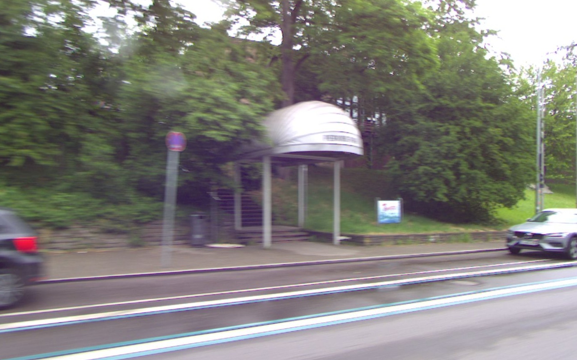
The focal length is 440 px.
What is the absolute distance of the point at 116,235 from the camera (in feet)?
40.2

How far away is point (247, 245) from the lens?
1355 cm

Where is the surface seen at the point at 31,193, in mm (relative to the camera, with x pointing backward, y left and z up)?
(-11817, 7322, -379)

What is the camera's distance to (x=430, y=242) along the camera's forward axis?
15911 mm

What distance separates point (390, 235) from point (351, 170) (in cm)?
1134

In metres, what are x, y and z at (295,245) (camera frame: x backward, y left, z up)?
(-13.71, -0.19, -1.99)

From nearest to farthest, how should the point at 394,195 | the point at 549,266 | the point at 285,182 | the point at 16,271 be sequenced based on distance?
the point at 16,271
the point at 549,266
the point at 394,195
the point at 285,182

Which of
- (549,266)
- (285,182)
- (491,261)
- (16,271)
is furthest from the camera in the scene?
(285,182)

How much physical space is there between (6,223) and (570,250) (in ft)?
52.7

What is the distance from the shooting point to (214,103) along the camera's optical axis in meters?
12.4

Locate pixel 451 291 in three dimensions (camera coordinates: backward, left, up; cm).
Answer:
(-793, -284, -188)

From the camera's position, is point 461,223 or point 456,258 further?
point 461,223

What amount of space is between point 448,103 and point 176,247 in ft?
43.6

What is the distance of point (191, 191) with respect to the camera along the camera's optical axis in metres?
14.0

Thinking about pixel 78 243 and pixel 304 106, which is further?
pixel 304 106

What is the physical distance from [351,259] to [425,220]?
25.5ft

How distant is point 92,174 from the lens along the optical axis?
14432 mm

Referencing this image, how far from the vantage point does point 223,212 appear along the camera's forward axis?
14590 millimetres

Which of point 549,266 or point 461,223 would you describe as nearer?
point 549,266

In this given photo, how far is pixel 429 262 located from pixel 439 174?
323 inches

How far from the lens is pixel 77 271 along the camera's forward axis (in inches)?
330

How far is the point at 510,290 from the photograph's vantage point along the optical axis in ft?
26.7

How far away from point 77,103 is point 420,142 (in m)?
14.0
